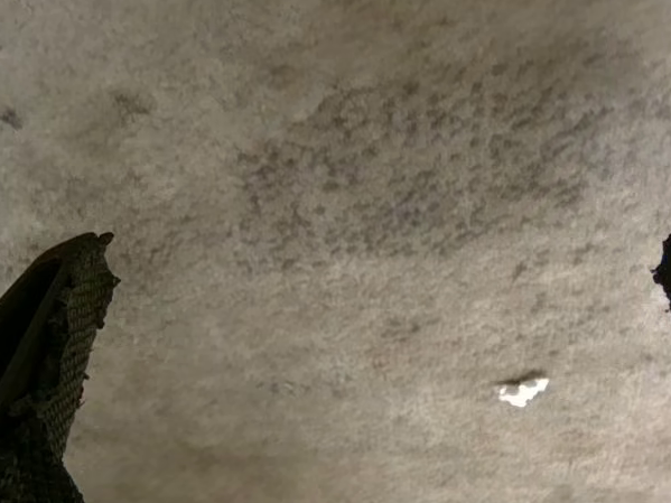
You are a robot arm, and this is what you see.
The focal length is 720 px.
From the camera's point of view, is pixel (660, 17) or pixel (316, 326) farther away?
Pixel (316, 326).
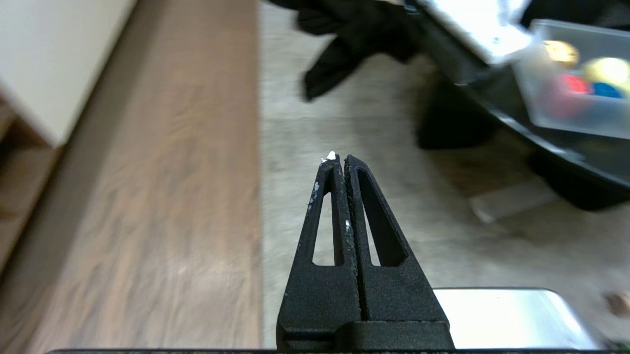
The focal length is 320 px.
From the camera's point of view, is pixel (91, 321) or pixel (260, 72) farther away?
Pixel (260, 72).
